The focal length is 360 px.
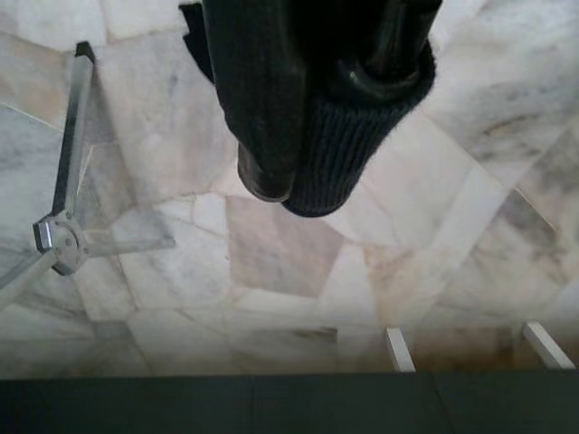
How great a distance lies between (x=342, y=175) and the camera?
7.5 centimetres

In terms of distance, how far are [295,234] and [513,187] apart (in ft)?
1.621

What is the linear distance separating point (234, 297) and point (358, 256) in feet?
1.077

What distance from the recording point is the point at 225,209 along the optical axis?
0.801 m

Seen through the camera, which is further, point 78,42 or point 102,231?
point 102,231

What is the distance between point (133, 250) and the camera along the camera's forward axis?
667mm

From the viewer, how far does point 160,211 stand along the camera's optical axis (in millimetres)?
800

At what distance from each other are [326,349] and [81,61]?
882mm

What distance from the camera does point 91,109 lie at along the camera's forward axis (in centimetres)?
68.3

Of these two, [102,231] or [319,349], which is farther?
[319,349]

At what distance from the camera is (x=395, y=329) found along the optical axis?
3.191 feet

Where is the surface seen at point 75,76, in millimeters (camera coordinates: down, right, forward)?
(-243, -353, 593)

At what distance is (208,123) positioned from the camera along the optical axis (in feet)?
2.304

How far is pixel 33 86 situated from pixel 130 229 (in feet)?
1.080

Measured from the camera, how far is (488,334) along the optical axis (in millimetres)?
1012

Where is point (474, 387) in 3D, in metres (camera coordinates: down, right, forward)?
(0.349, 0.394, 0.764)

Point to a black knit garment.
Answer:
[348, 136]

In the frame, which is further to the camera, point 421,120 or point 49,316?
point 49,316
